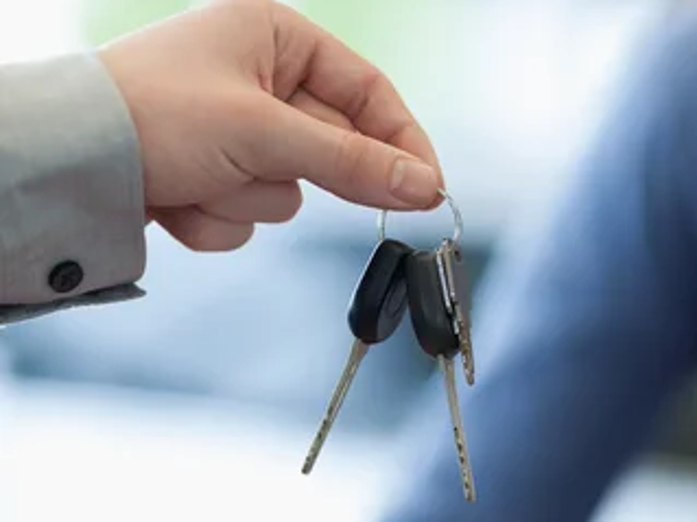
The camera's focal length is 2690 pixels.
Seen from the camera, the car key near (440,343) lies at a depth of 82.6 cm.
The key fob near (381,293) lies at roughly 82.9 cm from the camera.
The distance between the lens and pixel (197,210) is 84.7 cm.
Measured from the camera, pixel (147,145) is 81.9 cm away.
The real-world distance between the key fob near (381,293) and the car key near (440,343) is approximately 2.4 cm.
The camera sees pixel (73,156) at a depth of 81.3 cm.
